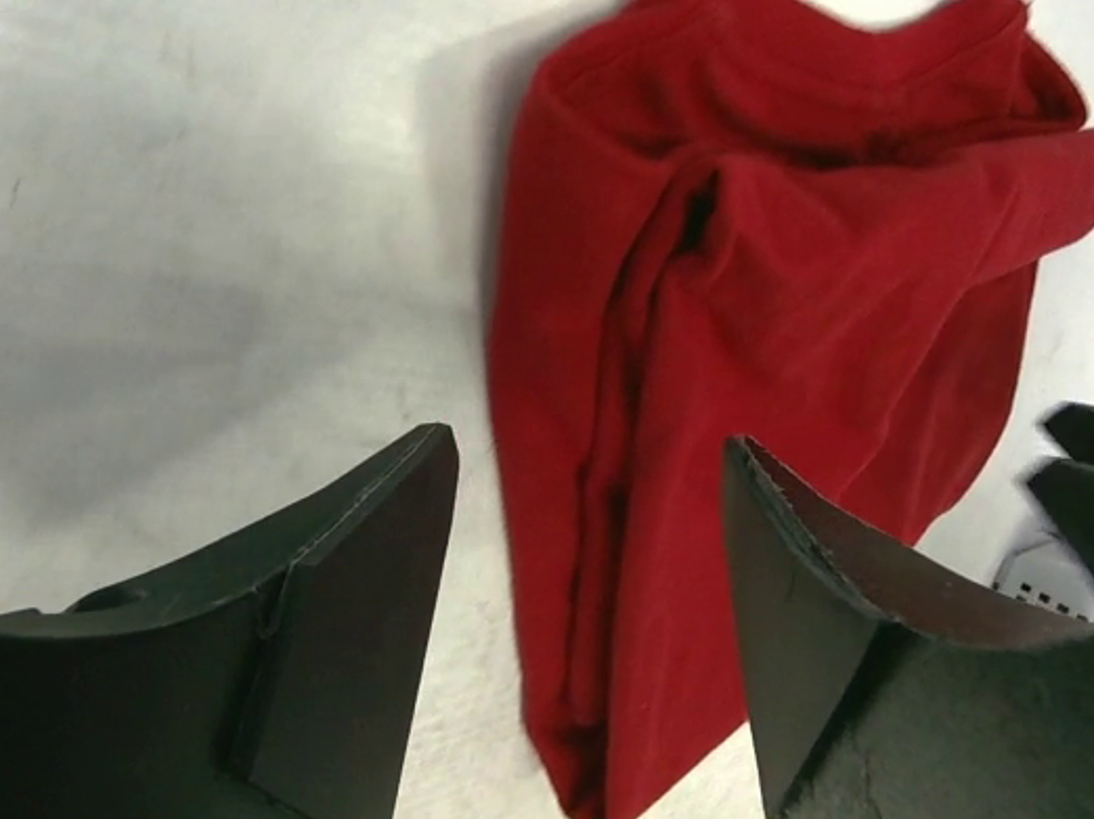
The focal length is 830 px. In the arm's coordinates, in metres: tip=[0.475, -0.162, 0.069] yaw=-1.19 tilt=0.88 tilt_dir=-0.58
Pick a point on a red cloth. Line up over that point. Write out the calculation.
Red cloth: pixel (780, 216)
Where the gripper would land: (428, 364)
Gap right in the picture ≈ 0.075 m
Gap up in the picture ≈ 0.026 m
Picture right, in the arm's axes = (cos(yaw), sin(yaw)) = (cos(-1.19), sin(-1.19)) = (0.372, -0.928)
Picture up, in the arm's axes = (-sin(yaw), cos(yaw)) = (0.928, 0.372)
Move = gap right × picture right + gap up × picture up = 0.075 × (0.372, -0.928) + 0.026 × (0.928, 0.372) = (0.052, -0.060) m
New position = tip + move = (0.475, -0.162) + (0.052, -0.060) = (0.527, -0.222) m
Distance to move = √(0.052² + (-0.060)²) = 0.079 m
Lined up before moving (within 0.02 m)? 0.079 ≥ 0.02, so no
